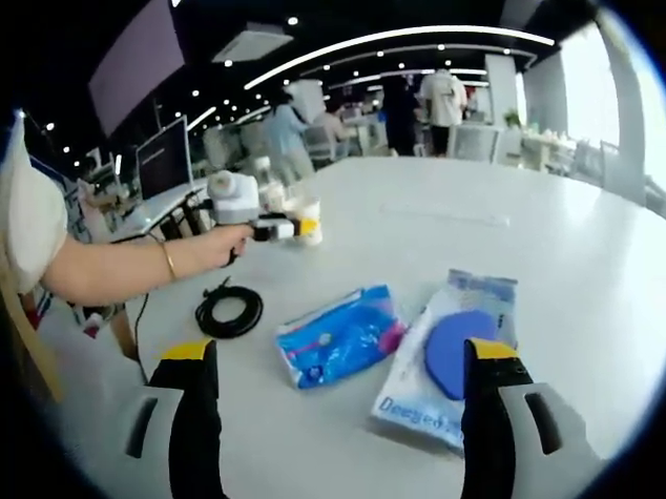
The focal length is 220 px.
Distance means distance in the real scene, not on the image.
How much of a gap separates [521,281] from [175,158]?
35.16 inches

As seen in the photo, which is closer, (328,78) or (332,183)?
(332,183)

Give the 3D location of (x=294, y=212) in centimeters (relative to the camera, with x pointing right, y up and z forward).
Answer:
(-6.8, 6.5, 38.7)

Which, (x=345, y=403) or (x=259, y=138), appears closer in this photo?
(x=345, y=403)

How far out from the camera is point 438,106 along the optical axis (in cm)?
185.2

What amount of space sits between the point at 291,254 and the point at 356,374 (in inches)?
10.44

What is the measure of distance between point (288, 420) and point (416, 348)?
0.477 feet

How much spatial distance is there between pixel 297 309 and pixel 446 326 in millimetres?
190

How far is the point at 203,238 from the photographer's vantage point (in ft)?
0.878

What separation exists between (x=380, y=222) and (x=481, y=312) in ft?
0.956

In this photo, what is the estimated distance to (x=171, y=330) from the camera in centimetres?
28.4

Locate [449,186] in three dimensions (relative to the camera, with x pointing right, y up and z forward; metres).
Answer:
(0.338, 0.183, 0.568)

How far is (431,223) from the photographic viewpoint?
1.361 feet

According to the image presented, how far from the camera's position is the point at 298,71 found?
3.952 m

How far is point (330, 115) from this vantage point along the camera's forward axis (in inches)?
101.66

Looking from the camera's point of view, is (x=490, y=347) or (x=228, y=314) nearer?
(x=490, y=347)

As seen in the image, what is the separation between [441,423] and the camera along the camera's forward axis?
0.391 feet

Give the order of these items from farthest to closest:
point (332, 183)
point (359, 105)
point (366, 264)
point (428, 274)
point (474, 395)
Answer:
point (359, 105) > point (332, 183) > point (366, 264) > point (428, 274) > point (474, 395)

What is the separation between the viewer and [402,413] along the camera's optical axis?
0.444ft

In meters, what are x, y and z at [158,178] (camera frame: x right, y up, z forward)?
(-0.614, 0.245, 0.570)

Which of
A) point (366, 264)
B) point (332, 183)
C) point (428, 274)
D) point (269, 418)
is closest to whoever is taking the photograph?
point (269, 418)

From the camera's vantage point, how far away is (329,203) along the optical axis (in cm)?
60.3

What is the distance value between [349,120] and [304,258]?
3.302 m
